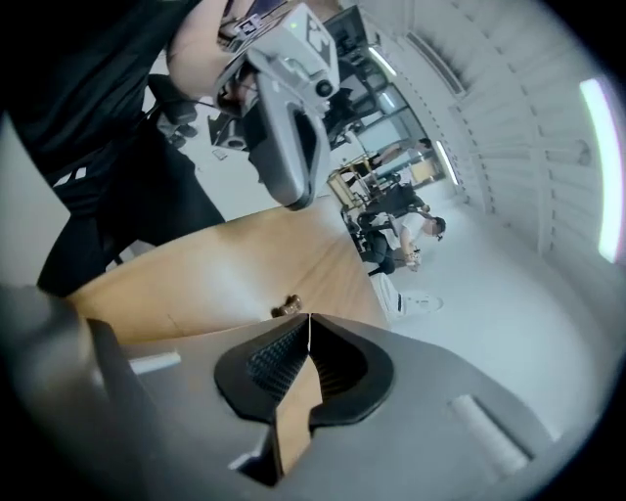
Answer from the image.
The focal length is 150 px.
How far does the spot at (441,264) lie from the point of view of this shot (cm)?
It's about 201.7 centimeters away.
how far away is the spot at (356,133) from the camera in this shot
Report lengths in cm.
Estimated at 393.3 centimeters.
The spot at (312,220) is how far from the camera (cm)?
Estimated at 22.8 centimeters.
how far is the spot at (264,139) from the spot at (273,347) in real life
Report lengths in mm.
Looks like 121 millimeters.
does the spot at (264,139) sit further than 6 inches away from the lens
No
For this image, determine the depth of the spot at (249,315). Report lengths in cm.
About 11.1 centimeters.
